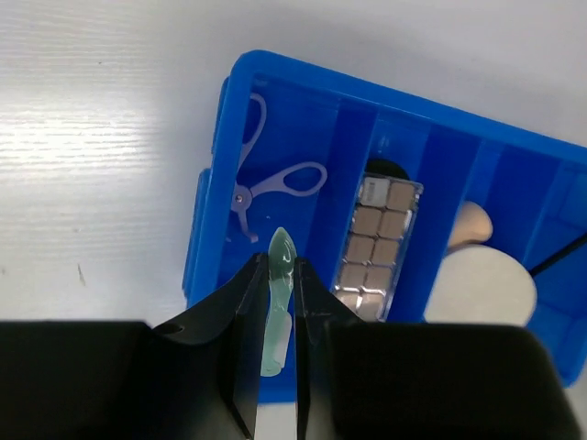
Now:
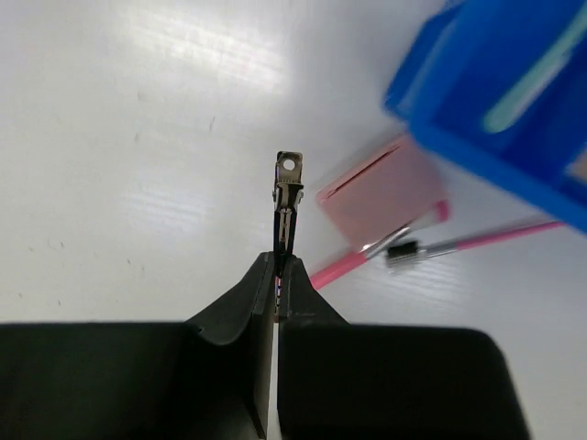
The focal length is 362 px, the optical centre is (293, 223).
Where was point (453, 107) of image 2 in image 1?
hidden
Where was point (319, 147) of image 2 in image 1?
hidden
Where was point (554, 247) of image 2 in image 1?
hidden
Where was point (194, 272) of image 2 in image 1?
out of view
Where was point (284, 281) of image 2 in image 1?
on the gripper
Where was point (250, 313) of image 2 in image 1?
on the gripper
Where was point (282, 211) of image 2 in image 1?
moved
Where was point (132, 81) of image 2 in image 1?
out of view
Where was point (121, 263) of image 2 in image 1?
out of view
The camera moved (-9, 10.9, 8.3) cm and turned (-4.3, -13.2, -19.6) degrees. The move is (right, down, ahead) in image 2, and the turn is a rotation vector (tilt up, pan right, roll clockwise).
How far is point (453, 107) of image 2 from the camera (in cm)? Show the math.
In image 1: hidden, so can't triangulate
Depth by eye ≈ 21.4 cm
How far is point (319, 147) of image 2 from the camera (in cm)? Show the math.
In image 1: hidden, so can't triangulate
Depth by eye ≈ 23.2 cm
